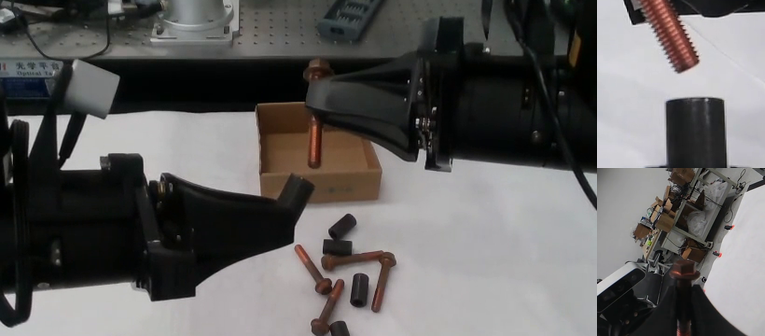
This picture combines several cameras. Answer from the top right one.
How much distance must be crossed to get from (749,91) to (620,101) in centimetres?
28.8

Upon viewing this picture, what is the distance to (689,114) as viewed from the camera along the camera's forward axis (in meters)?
0.120

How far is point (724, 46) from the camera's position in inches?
31.87

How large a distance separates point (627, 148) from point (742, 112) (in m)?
0.254

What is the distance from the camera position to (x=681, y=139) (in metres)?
0.118

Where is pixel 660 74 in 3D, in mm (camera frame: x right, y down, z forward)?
(-31, -15, 655)

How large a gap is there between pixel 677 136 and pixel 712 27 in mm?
696

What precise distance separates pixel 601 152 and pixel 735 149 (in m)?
0.213

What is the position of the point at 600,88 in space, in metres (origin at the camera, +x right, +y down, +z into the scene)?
(-0.105, 0.006, 0.558)

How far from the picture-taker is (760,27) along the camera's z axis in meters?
0.765

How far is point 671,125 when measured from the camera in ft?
0.402

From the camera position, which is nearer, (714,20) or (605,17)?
(605,17)

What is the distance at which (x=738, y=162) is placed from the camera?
59.2 cm

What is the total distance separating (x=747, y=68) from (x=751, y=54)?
29mm

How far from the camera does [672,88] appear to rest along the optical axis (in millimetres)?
642

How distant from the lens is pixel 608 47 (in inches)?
25.03

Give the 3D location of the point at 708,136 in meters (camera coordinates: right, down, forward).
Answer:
(0.008, 0.015, 0.118)

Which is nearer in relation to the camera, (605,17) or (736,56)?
(605,17)

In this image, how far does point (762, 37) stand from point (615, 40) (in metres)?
0.275

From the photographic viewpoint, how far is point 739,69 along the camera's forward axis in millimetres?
804
